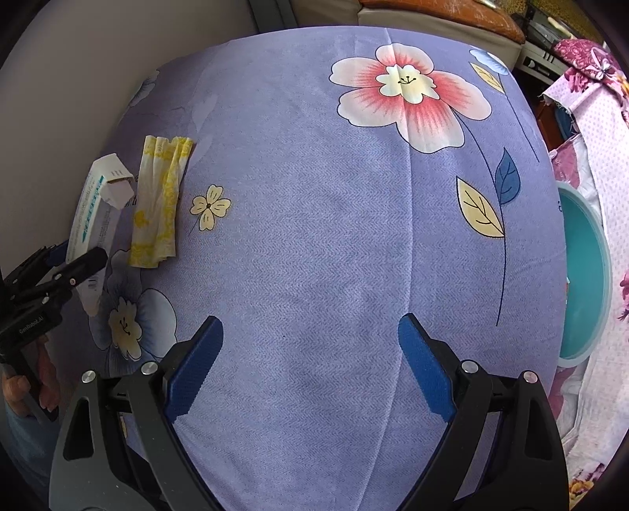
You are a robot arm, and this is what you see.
closer one (pixel x=443, y=195, pixel x=111, y=339) = pixel x=443, y=195
closer one (pixel x=176, y=145, pixel x=435, y=333) = pixel x=435, y=333
closer one (pixel x=224, y=167, pixel x=398, y=363) = pixel x=398, y=363
depth reading for pixel x=352, y=116 (m) = 0.183
pixel x=176, y=145 → pixel x=435, y=333 length (m) = 0.282
pixel x=443, y=195–pixel x=398, y=363 distance (m) = 0.121
